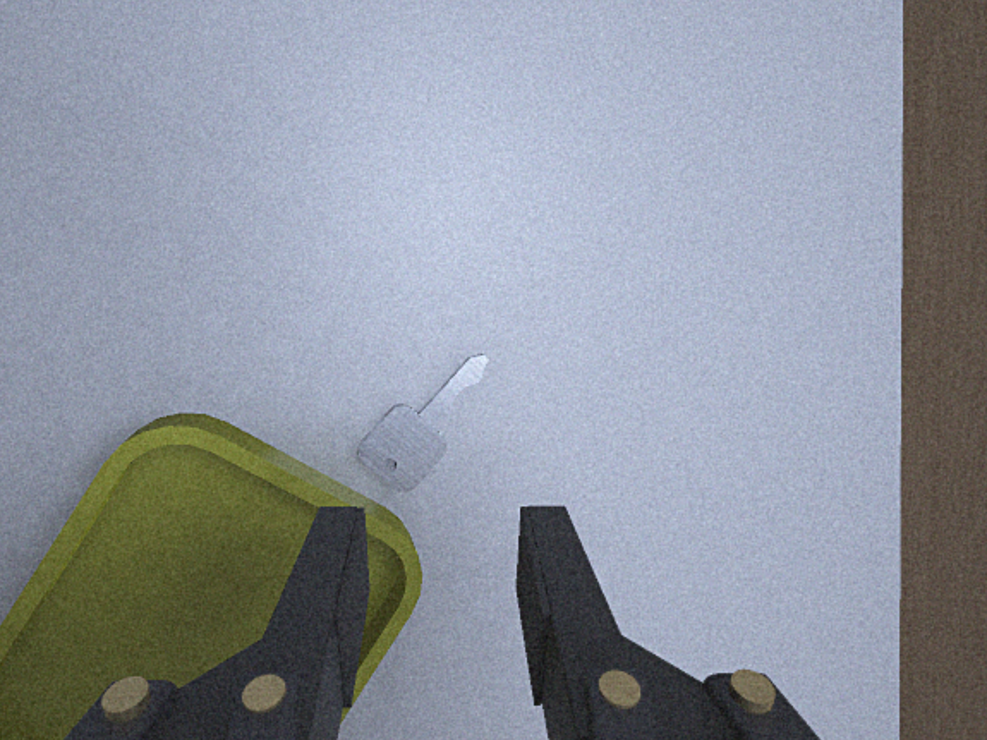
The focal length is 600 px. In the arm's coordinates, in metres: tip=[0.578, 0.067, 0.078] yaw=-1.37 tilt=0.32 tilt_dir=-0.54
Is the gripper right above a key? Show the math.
Key: pixel (416, 431)
Where the gripper would land: (400, 462)
Error right in the image ≈ 0.004 m
Error up in the image ≈ 0.008 m
Image right, in the arm's axes = (cos(yaw), sin(yaw)) = (cos(-1.37), sin(-1.37)) = (0.199, -0.980)
Image up, in the arm's axes = (-sin(yaw), cos(yaw)) = (0.980, 0.199)
Move = error right * image right + error up * image up = 0.004 * (0.199, -0.980) + 0.008 * (0.980, 0.199) = (0.009, -0.002) m
Goal = tip + move = (0.578, 0.067) + (0.009, -0.002) = (0.587, 0.065) m
Length of the move = sqrt(0.009^2 + (-0.002)^2) = 0.009 m
Lined up (within 0.02 m)? 0.009 < 0.02, so yes
